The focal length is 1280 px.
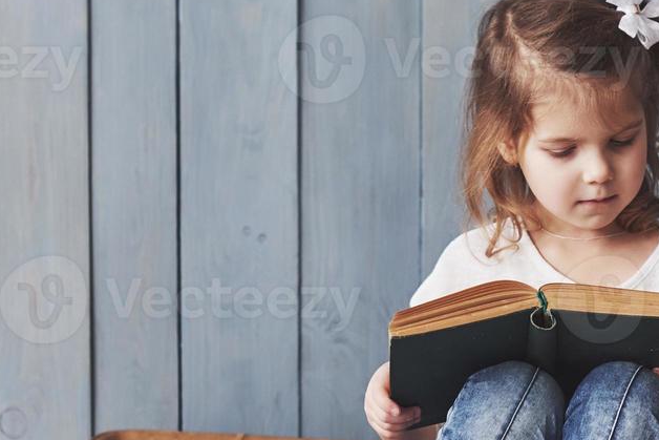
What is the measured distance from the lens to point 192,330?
1.83 metres

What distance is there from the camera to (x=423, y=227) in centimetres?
182

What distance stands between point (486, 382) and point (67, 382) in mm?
788

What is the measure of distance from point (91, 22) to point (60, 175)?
0.22 m

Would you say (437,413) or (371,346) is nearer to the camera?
(437,413)

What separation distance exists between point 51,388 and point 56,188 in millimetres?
284

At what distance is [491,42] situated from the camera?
1491 mm

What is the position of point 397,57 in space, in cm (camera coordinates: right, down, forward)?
(10, -23, 182)

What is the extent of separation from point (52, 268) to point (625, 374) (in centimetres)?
91

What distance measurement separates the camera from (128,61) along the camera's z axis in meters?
1.83

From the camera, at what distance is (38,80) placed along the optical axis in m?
1.83

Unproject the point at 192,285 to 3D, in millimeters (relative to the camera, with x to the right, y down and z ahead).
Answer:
(-195, 94, 1831)

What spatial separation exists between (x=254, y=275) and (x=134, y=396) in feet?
0.81

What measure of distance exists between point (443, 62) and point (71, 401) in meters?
0.72

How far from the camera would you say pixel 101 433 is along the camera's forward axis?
1.79m

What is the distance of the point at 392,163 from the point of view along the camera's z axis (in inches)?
71.8

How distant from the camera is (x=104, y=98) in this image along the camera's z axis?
183 cm

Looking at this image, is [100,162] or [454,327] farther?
[100,162]

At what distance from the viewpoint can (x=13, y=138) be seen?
183 cm

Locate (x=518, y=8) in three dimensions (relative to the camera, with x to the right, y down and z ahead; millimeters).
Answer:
(217, -239, 1472)
